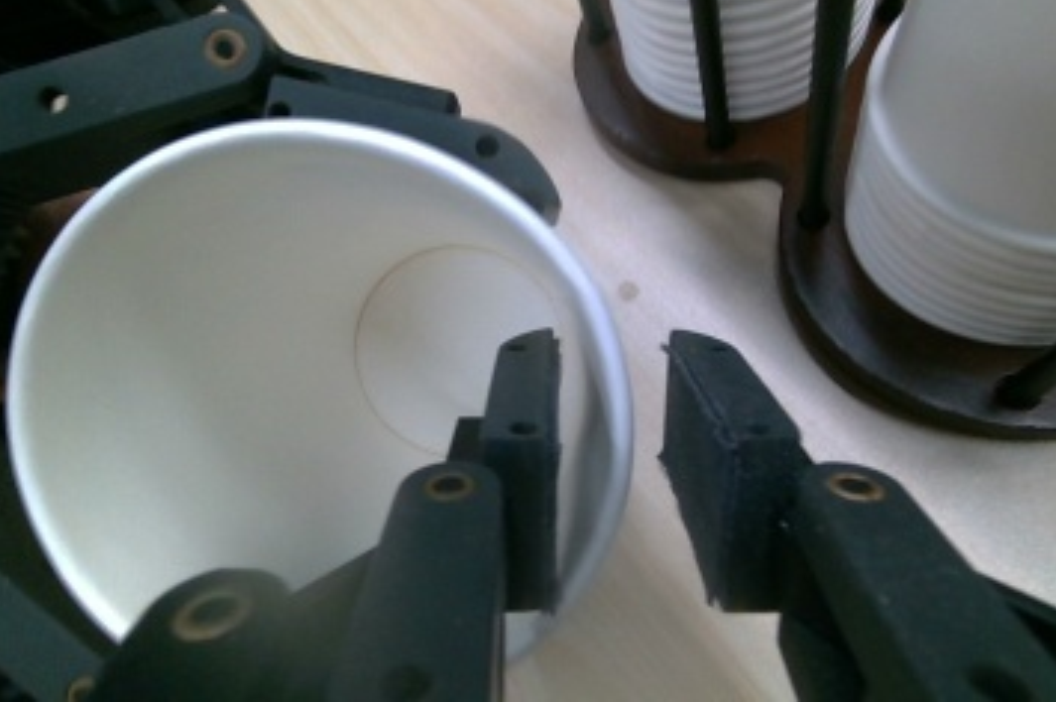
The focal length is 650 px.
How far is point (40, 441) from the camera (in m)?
0.082
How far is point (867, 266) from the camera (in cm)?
16.2
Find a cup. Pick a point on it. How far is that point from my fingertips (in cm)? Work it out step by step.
Where the fingertips would meet: at (606, 381), depth ≈ 11.2 cm
Cup: at (287, 287), depth ≈ 11.2 cm
Forward = object depth − fingertip depth = 11.2 − 11.2 = 0.0 cm
Right of the fingertips ≈ -5.5 cm
Down from the fingertips ≈ -1.6 cm
Total distance = √(forward² + right² + down²) = √(0.0² + (-5.5)² + (-1.6)²) = 5.7 cm
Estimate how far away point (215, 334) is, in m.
0.106
